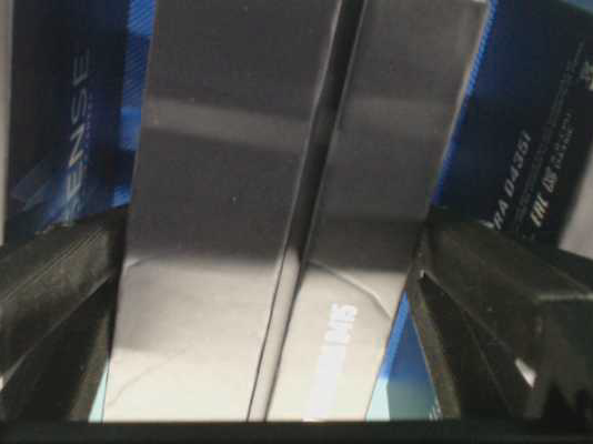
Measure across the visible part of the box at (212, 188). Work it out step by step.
Real span ≈ 3.0 cm
Edges: (133, 177), (299, 200)
Span in the image = √((299 − 133)² + (200 − 177)²) = 168 px
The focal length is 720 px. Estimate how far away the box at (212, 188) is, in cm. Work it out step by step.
Distance from the camera = focal length × real span ÷ span in the image = 720 × 3.0 ÷ 168 = 12.9 cm
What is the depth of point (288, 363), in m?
0.144
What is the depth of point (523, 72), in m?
0.168
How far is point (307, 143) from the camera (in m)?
0.125
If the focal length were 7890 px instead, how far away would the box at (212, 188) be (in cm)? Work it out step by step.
Distance from the camera = focal length × real span ÷ span in the image = 7890 × 3.0 ÷ 168 = 140.9 cm
